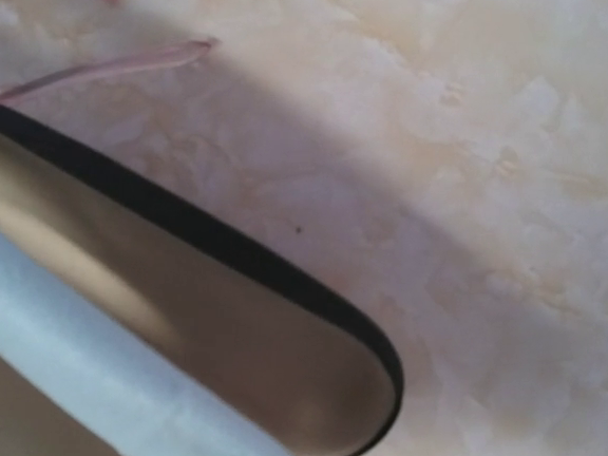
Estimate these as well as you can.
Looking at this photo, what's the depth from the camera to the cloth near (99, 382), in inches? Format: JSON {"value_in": 3.8}
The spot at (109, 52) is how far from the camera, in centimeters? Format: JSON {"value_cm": 18.5}
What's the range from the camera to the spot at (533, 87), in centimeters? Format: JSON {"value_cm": 17.6}
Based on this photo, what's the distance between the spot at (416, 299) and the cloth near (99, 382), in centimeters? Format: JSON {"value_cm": 10.1}
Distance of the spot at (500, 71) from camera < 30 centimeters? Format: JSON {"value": true}
